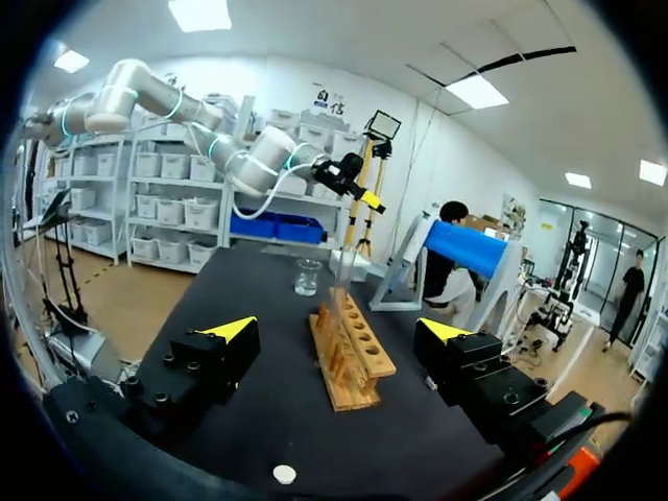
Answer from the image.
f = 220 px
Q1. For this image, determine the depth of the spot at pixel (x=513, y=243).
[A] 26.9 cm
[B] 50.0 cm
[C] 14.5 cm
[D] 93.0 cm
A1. [A]

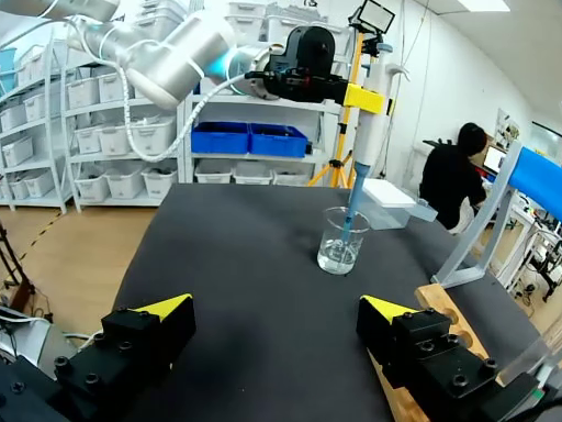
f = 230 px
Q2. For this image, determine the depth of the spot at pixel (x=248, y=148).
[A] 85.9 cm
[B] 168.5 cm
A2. [B]

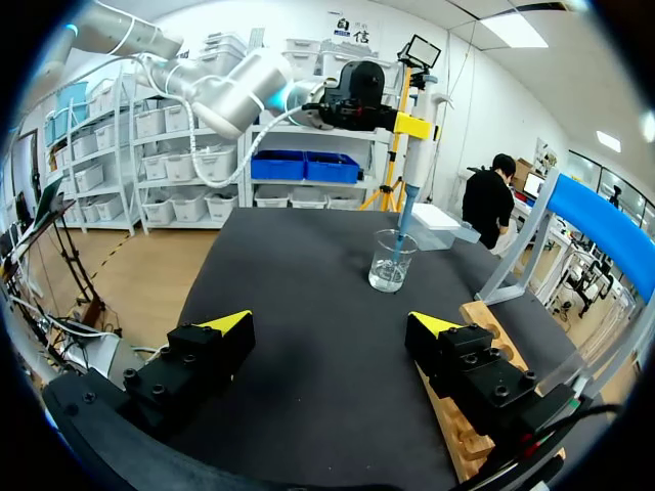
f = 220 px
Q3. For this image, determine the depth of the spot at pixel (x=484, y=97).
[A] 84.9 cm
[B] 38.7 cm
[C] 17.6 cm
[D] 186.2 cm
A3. [D]

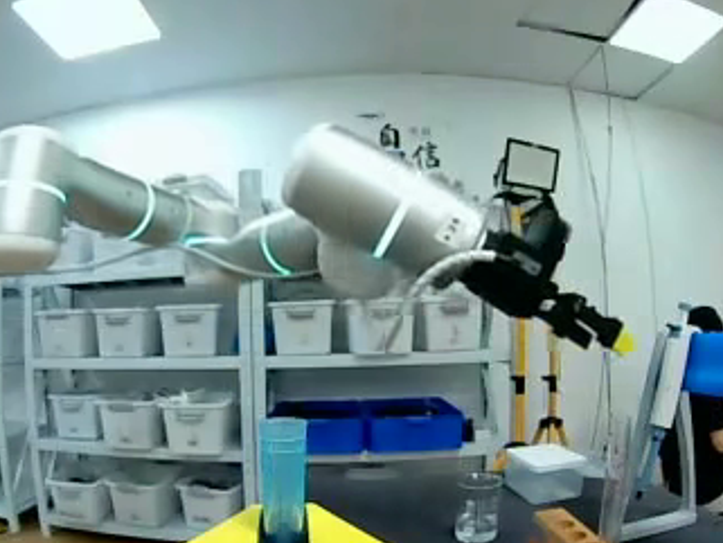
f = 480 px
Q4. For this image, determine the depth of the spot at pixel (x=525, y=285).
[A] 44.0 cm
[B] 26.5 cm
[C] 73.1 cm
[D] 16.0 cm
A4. [A]

